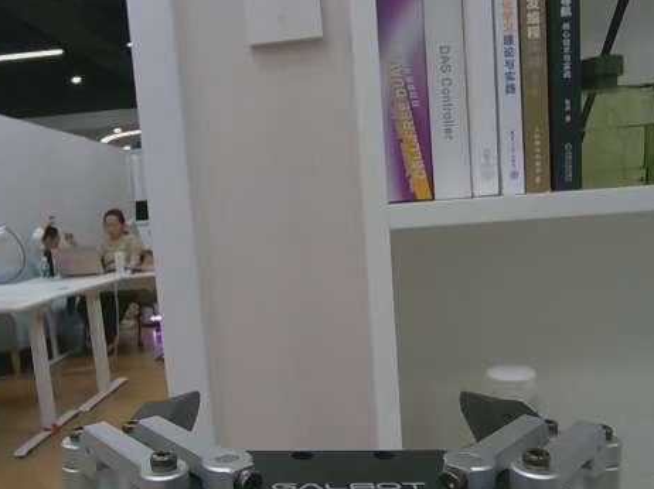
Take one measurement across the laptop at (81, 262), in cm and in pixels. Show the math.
Real size ≈ 31.4 cm
Endpoints: (57, 262), (101, 262)
Size in pixels = 101 - 57 = 44 px
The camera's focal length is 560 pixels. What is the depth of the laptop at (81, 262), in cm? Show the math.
Distance from the camera = focal length * real size / size in pixels = 560 * 31.4 / 44 = 399.6 cm
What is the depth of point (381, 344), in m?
0.419
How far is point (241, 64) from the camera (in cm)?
64.4
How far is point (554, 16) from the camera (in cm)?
43.2
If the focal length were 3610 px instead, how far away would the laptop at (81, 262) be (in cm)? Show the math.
Distance from the camera = focal length * real size / size in pixels = 3610 * 31.4 / 44 = 2576.2 cm
